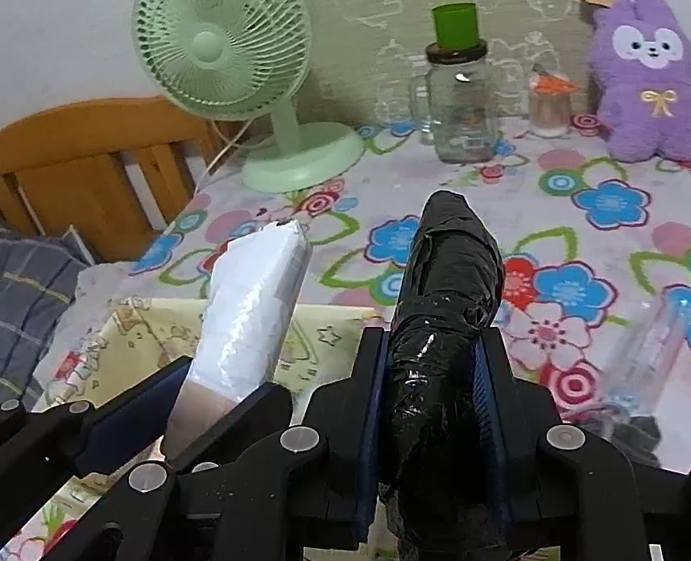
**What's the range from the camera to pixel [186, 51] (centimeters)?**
47.0

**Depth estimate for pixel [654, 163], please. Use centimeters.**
48.7

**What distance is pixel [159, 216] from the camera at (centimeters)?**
98.1

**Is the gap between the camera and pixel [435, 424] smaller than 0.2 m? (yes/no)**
Yes.

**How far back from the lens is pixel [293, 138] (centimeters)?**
64.5

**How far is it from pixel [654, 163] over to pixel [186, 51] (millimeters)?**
546

